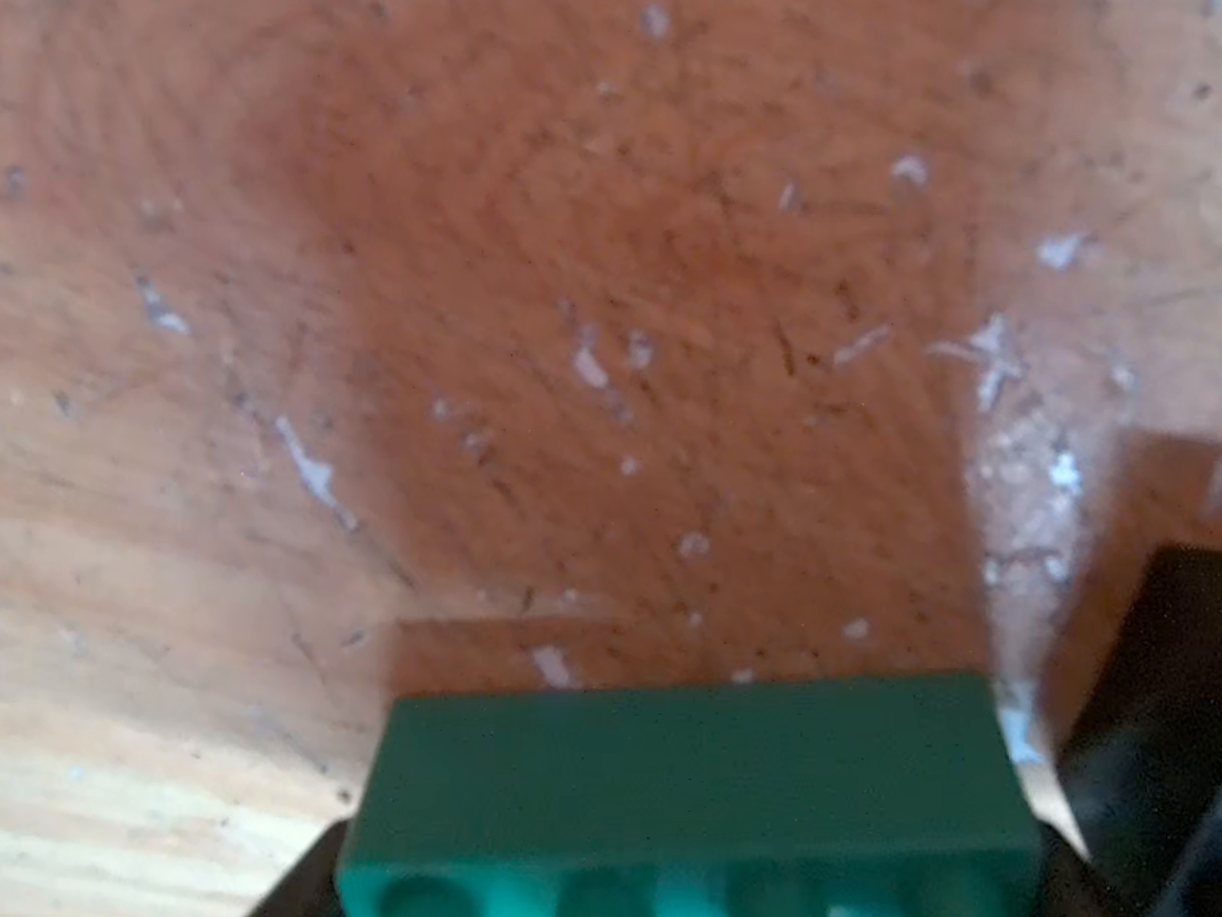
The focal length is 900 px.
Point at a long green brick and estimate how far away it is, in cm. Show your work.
Pixel: (643, 883)
Edges: (346, 911), (1035, 880)
Size in pixels = sqrt((1035 - 346)**2 + (911 - 880)**2) = 690 px
Actual size ~ 6.3 cm
Distance = focal length * actual size / size in pixels = 900 * 6.3 / 690 = 8.2 cm
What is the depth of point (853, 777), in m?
0.09
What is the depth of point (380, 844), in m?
0.08
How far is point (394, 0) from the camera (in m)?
0.07
